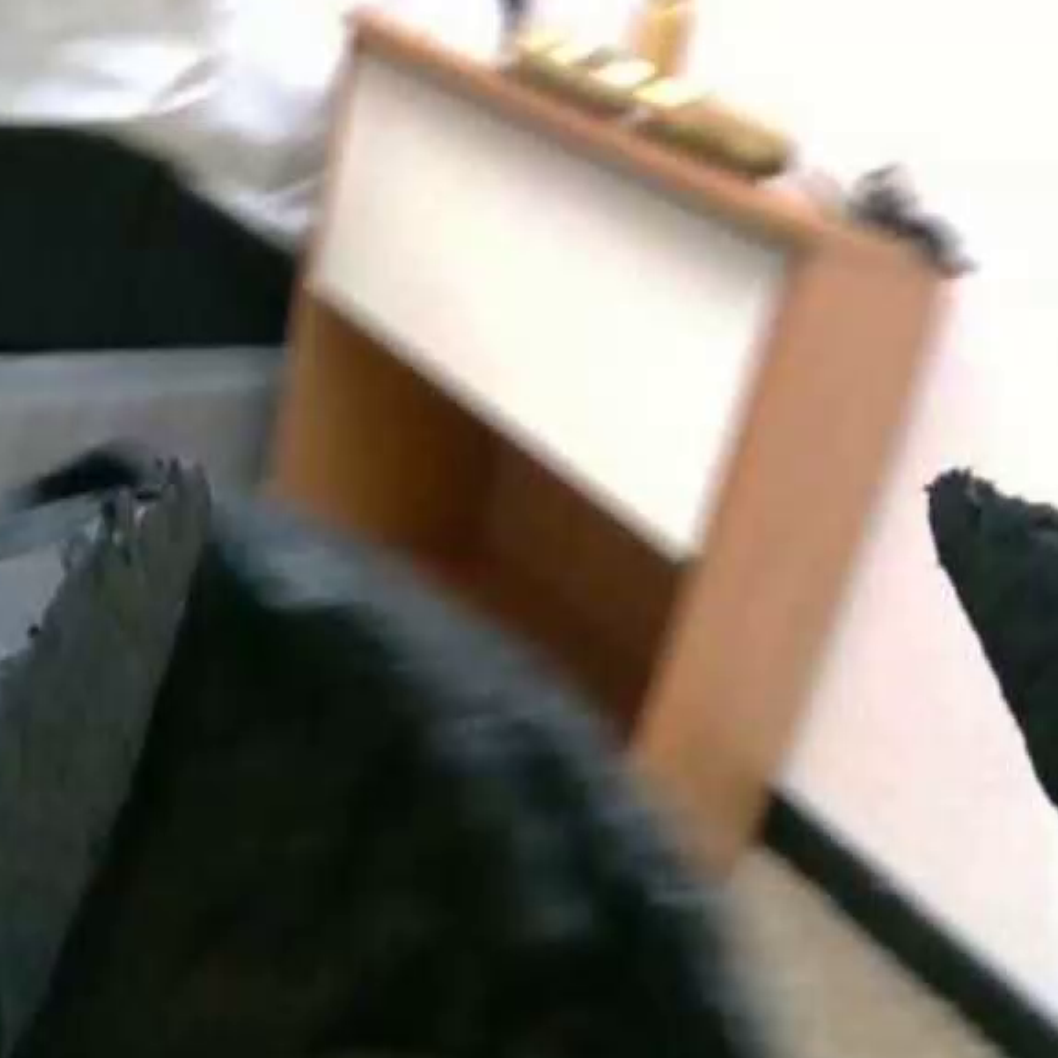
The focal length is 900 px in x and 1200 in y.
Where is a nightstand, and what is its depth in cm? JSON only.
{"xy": [602, 376], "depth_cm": 55.6}
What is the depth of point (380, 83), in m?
0.651
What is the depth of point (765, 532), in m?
0.589
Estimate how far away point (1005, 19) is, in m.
0.701
